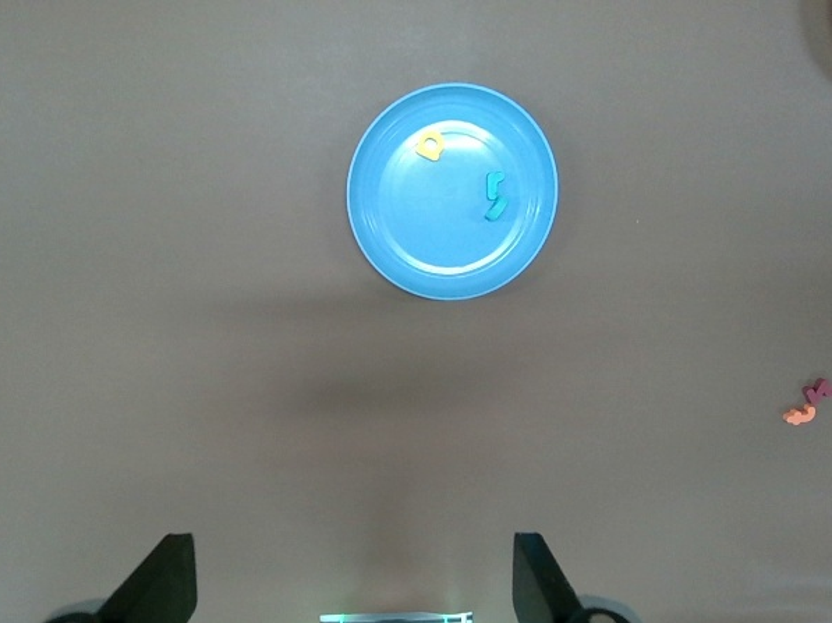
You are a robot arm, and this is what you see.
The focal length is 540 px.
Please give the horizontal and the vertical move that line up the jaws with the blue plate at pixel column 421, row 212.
Just 4.0 cm to the right and 15.5 cm up.

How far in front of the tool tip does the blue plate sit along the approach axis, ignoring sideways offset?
About 37.8 cm, forward only.

